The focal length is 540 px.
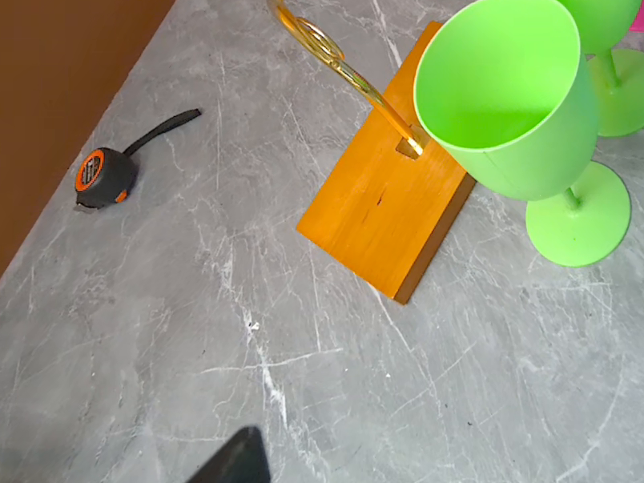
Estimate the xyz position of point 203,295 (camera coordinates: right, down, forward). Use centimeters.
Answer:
(-9.6, 4.0, 54.7)

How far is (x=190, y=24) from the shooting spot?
2.477ft

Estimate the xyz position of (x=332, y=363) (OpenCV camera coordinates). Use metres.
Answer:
(0.013, 0.082, 0.436)

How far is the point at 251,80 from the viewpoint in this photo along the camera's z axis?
0.629 meters

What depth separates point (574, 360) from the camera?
12.67 inches

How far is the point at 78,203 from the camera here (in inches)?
26.70

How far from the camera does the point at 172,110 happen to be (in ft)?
2.281

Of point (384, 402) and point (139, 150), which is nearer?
point (384, 402)

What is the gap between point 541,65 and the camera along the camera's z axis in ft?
0.864

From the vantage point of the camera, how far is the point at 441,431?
1.196 feet

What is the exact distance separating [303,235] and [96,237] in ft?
0.924

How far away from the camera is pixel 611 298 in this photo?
12.48 inches

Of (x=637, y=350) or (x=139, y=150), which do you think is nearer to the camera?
(x=637, y=350)

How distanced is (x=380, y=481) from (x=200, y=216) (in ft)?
1.021

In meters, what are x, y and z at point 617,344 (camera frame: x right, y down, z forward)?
(0.178, 0.062, 0.308)

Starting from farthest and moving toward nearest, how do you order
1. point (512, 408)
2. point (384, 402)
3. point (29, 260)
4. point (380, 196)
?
1. point (29, 260)
2. point (380, 196)
3. point (384, 402)
4. point (512, 408)

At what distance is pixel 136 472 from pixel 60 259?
10.86 inches

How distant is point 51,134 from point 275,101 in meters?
0.361

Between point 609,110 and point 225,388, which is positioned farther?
point 225,388

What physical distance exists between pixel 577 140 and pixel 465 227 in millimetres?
178

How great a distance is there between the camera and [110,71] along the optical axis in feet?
2.745

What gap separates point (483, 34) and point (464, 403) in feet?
0.731

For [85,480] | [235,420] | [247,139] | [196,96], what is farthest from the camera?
[196,96]
